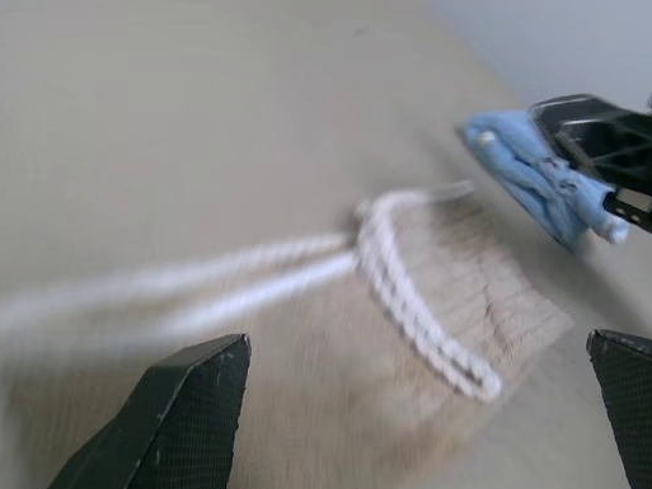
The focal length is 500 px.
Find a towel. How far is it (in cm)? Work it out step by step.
Pixel: (566, 202)
Edge pixels: (483, 114), (612, 243)
Size in the image = sqrt((612 - 483)^2 + (243 - 114)^2) = 182 px
Actual size ≈ 16.5 cm
Depth = focal length * actual size / size in the image = 500 * 16.5 / 182 = 45.3 cm
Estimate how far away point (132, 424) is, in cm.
6.4
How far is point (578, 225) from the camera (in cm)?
44.3
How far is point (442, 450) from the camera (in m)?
0.211
